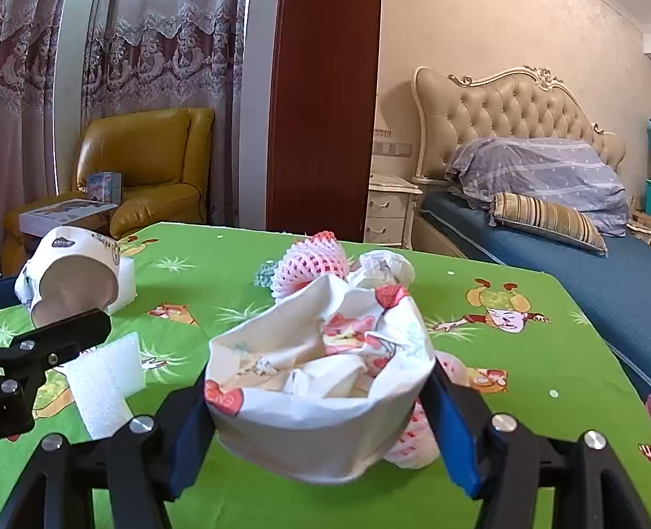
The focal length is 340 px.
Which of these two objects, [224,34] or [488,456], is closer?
[488,456]

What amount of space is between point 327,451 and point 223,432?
3.2 cm

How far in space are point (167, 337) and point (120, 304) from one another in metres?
0.09

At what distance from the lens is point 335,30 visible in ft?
2.35

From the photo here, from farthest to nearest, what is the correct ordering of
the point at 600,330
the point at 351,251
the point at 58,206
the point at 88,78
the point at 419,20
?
the point at 419,20, the point at 88,78, the point at 58,206, the point at 600,330, the point at 351,251

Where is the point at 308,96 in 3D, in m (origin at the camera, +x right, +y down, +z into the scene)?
(-0.042, -0.430, 0.783)

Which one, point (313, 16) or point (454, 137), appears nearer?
point (313, 16)

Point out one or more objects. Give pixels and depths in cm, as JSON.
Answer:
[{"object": "crushed cartoon-print cup", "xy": [319, 378], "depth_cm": 9.6}]

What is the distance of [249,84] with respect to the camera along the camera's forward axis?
4.761ft

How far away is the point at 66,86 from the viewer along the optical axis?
51.71 inches

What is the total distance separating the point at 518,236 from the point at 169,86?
6.587ft

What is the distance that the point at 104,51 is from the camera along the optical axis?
1468 millimetres

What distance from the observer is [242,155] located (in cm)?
159.8

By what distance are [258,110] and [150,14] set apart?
1093mm

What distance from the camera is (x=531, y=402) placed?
9.52 inches

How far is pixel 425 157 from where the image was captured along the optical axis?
1.97m

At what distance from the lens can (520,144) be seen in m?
1.55

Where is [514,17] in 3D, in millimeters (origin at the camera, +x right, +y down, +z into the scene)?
(1379, -1813, 1654)
